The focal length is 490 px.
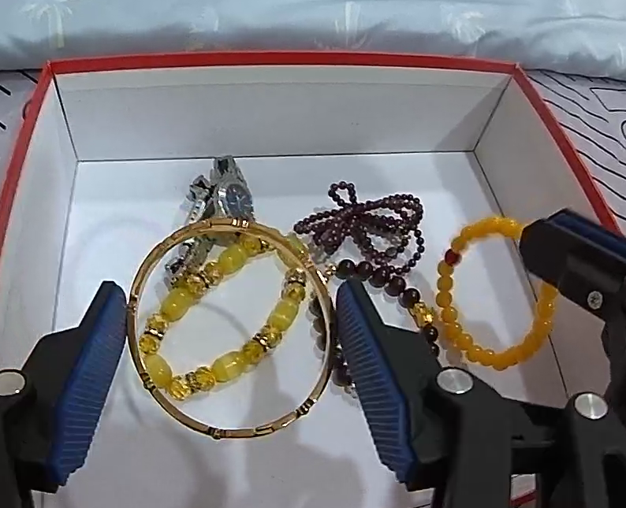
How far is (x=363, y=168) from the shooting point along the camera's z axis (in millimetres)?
248

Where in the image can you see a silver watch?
(224, 194)

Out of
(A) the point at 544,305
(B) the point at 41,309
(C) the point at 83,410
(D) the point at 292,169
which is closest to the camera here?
(C) the point at 83,410

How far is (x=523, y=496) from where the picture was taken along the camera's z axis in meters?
0.119

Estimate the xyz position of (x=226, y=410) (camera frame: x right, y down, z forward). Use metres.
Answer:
(-0.030, 0.060, 0.175)

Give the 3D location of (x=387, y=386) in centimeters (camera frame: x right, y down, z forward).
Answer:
(1.4, 2.5, 8.8)

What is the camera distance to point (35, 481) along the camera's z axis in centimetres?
6.0

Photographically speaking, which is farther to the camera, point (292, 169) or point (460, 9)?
point (460, 9)

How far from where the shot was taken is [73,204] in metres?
0.206

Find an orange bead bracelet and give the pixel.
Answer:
(464, 340)

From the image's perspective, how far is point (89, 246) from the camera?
19.8 cm

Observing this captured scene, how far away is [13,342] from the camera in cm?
13.3

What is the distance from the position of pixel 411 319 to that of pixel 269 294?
63mm

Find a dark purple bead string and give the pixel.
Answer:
[374, 222]

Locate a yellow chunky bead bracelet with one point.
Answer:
[220,320]

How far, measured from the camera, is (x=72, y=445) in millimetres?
69

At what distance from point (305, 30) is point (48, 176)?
16.5cm

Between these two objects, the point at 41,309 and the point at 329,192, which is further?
the point at 329,192

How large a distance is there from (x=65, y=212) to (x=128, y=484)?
0.122 meters

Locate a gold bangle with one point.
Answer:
(228, 431)

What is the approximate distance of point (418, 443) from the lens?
2.98 inches

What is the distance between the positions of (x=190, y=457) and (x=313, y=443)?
0.149 ft
